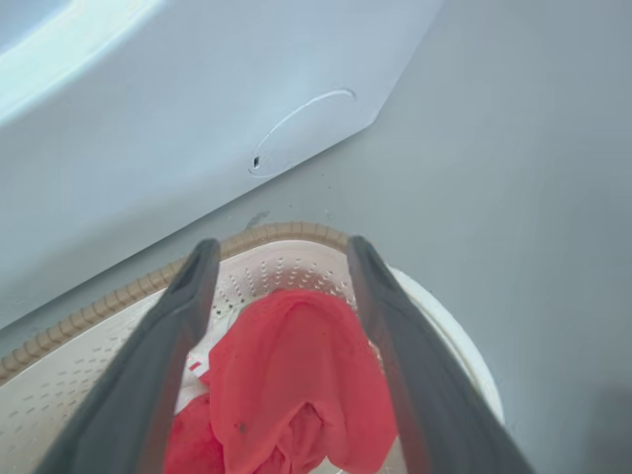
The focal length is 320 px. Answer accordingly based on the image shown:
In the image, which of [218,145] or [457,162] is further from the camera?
[457,162]

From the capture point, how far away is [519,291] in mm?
380

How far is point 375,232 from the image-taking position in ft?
1.244

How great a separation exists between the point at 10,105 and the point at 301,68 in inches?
5.63

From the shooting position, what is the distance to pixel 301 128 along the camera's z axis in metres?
0.257

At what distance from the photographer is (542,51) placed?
479 millimetres

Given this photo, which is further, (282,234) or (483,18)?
(483,18)

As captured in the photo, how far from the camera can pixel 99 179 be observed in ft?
0.586

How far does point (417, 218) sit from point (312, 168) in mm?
136

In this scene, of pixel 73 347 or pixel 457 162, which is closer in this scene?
pixel 73 347

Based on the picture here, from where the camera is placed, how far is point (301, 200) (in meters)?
0.378

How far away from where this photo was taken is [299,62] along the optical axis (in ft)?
0.602

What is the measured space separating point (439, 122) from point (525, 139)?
0.115m

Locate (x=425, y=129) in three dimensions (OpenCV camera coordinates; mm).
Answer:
(139, -138, 423)

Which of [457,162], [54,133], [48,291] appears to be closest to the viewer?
[54,133]

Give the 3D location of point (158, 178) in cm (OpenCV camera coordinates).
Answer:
(-10.6, -3.9, 21.2)

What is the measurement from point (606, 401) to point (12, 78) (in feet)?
1.811

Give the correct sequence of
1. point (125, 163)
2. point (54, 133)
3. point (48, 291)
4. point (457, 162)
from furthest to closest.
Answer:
1. point (457, 162)
2. point (48, 291)
3. point (125, 163)
4. point (54, 133)

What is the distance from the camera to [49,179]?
0.515 feet

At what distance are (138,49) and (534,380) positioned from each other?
1.461 ft

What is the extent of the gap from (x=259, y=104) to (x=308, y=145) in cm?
10.1

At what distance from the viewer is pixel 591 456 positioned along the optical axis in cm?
34.5

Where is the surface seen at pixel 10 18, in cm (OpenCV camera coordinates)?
(-11.0, -7.9, 10.2)
